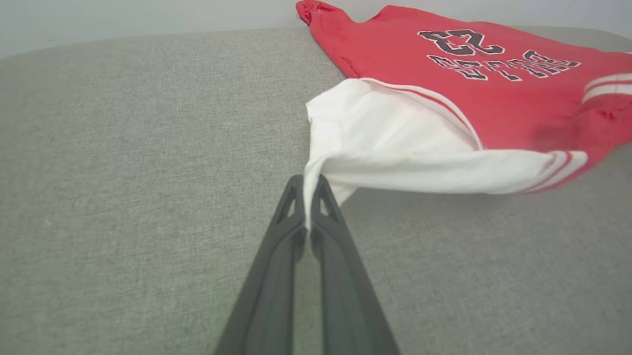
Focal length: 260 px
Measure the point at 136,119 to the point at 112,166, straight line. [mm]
About 45 mm.
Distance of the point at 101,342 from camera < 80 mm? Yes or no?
No.
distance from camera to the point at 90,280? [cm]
Close to 13.1 cm.
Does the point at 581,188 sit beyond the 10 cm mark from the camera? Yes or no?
Yes.
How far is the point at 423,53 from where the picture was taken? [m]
The depth is 0.281 m.
